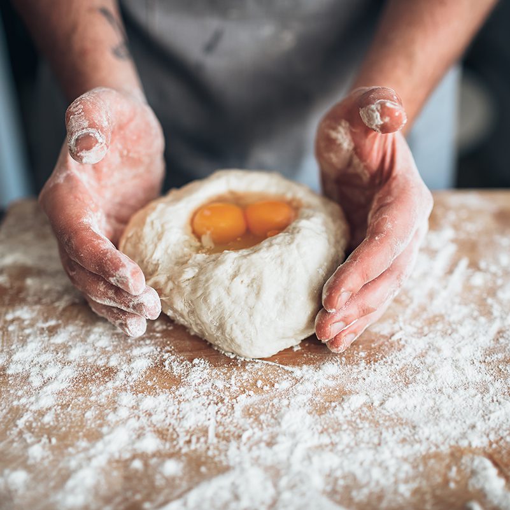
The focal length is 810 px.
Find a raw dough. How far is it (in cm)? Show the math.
Location: (246, 277)
Endpoints: (120, 246), (328, 277)
Size in the image = sqrt((328 - 120)^2 + (277 - 246)^2) = 210 px
Real size ≈ 15.0 cm
Distance from the camera = focal length * real size / size in the image = 810 * 15.0 / 210 = 57.9 cm
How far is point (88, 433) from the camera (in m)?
0.521
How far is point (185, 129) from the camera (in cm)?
79.6
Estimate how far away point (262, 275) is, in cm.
56.7
